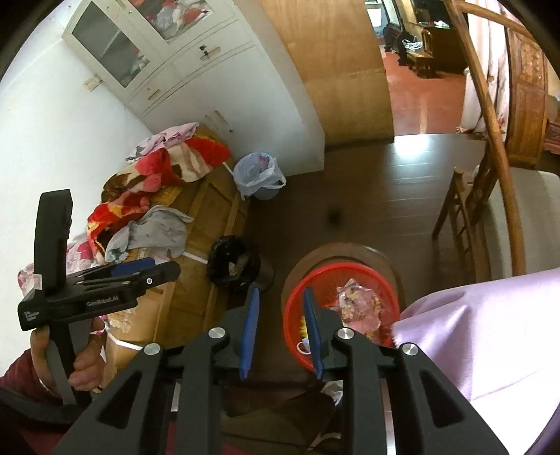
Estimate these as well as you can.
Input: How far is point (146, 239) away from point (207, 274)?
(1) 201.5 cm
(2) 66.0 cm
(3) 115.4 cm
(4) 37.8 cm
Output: 4
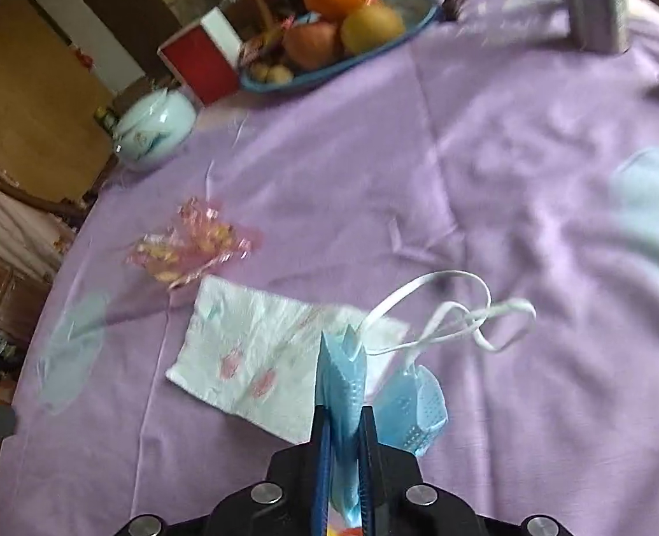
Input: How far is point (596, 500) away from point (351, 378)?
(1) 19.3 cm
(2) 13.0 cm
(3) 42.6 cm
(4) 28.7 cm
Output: 2
